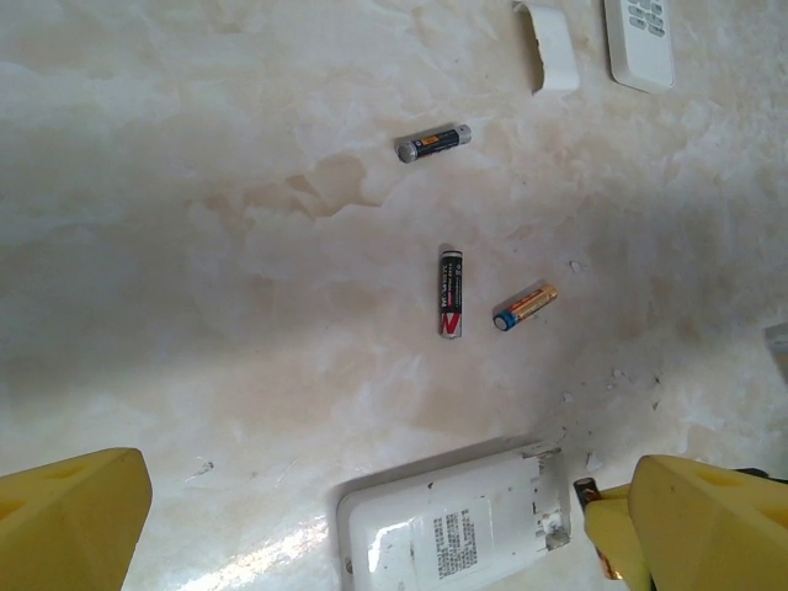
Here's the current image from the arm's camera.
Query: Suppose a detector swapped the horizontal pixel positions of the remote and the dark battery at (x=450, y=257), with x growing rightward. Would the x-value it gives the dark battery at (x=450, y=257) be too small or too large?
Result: too large
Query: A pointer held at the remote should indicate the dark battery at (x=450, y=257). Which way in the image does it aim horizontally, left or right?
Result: left
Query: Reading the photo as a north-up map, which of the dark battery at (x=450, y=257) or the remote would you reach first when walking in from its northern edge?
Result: the remote
